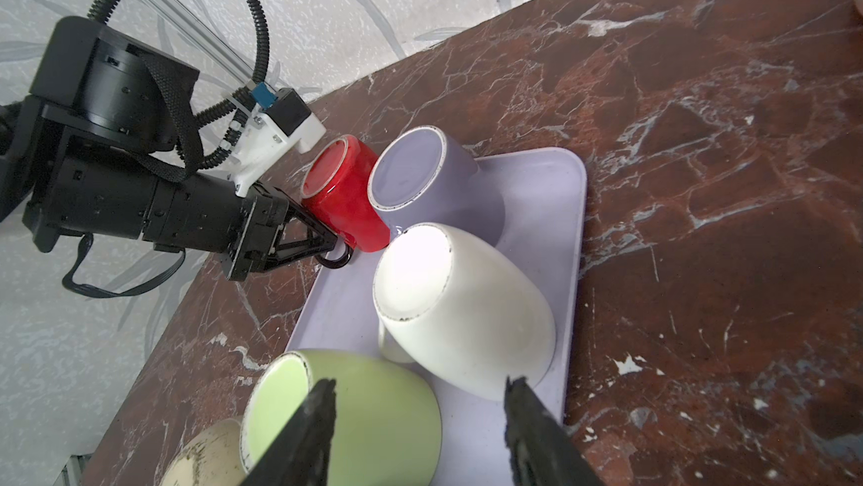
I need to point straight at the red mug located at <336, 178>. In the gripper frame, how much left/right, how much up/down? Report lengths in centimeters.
left 6.7 cm / down 3.0 cm
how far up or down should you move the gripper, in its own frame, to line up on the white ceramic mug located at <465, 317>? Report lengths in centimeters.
down 3.0 cm
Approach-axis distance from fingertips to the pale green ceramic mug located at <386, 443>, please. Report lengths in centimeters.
5.1 cm
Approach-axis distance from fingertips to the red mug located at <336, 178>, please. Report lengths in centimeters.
21.7 cm
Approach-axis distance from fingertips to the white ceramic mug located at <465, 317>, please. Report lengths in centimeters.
5.8 cm
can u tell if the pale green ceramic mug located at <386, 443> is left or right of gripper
left
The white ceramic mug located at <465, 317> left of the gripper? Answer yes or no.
no
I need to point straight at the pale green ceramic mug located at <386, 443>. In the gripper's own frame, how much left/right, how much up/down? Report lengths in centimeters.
left 1.5 cm / down 11.2 cm
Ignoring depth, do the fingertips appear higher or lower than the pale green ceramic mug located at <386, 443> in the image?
higher
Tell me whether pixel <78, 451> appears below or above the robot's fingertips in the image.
below
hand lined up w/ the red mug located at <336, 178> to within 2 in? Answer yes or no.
no
